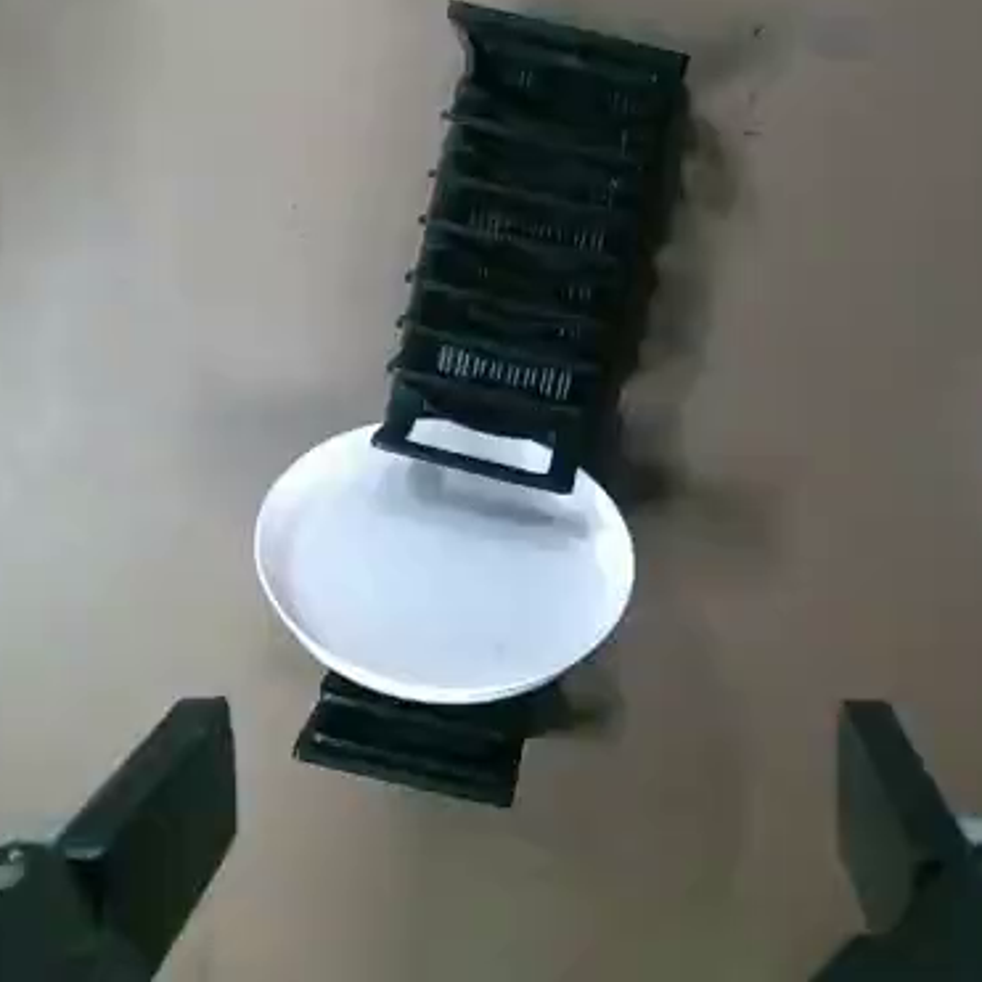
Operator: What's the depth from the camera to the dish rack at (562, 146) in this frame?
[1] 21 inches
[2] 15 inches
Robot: 1
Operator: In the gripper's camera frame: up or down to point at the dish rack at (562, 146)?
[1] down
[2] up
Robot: 2
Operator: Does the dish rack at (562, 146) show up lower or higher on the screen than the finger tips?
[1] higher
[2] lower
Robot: 1
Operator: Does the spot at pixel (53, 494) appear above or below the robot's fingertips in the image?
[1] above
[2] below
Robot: 1
